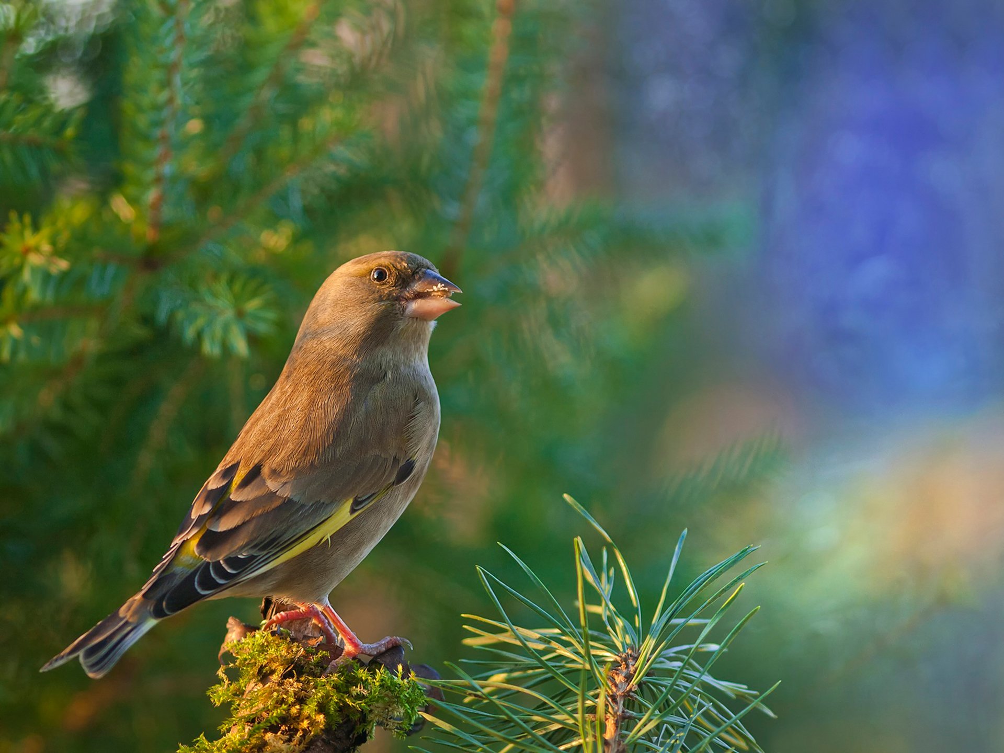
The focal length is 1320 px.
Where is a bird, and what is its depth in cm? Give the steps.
Position in the image: (309, 465)
Edge pixels: (101, 676), (442, 278)
Apparent size = √((442 - 101)² + (676 - 278)²) = 524 px
Actual size ≈ 13.3 cm
Depth = focal length · actual size / apparent size = 1320 · 13.3 / 524 = 33.5 cm
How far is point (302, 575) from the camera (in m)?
0.33
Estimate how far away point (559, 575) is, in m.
0.41
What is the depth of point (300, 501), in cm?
33.0
